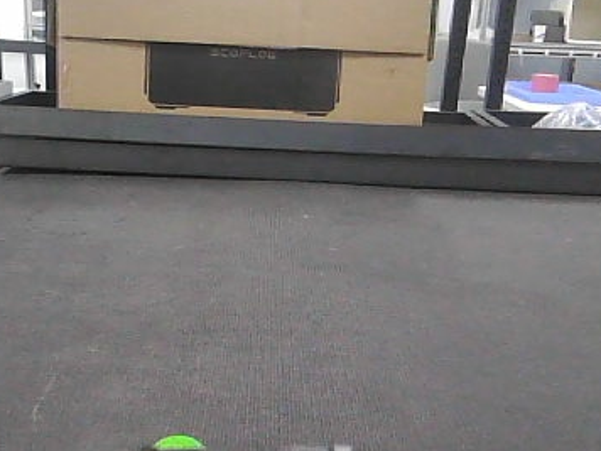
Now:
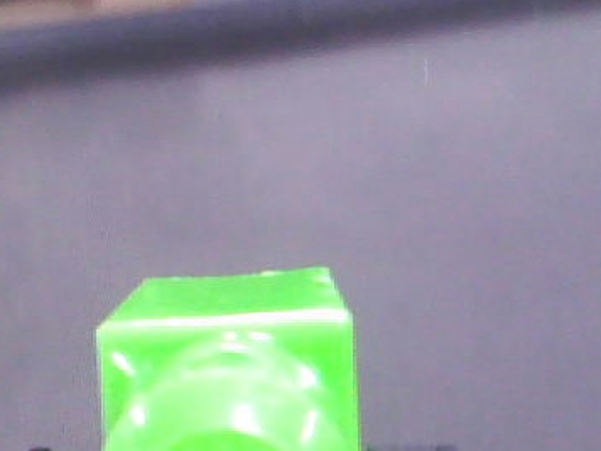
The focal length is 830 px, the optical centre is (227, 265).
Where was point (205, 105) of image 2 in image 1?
[421, 209]
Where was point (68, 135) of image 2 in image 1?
[282, 209]
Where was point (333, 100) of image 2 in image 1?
[559, 222]
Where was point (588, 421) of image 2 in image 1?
out of view
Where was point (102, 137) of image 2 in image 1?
[314, 214]
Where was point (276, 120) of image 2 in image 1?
[495, 227]
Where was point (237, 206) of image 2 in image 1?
[448, 272]
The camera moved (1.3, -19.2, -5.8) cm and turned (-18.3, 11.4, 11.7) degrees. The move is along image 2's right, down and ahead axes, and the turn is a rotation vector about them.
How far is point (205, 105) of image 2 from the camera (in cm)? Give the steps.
Match in image 1: (421, 209)
Lens distortion: small
Without the rotation = (421, 209) rotated by (18.3, -11.4, -11.7) degrees = (217, -91)
Shift in y = -91 − 105 = -196 px
Pixels from centre = -91 − 265 = -356 px
Depth = (focal length × move down − pixels from centre × move ahead) / shift = (830 × (-19.2) − (-356) × (-5.8)) / (-196) = (-15936 − 2064.8) / (-196) = -18000.8 / (-196) = 91.8 cm
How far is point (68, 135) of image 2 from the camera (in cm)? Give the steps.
Match in image 1: (282, 209)
Lens distortion: small
Without the rotation = (282, 209) rotated by (18.3, -11.4, -11.7) degrees = (71, -67)
Shift in y = -67 − 135 = -202 px
Pixels from centre = -67 − 265 = -332 px
Depth = (focal length × move down − pixels from centre × move ahead) / shift = (830 × (-19.2) − (-332) × (-5.8)) / (-202) = (-15936 − 1925.6) / (-202) = -17861.6 / (-202) = 88.4 cm
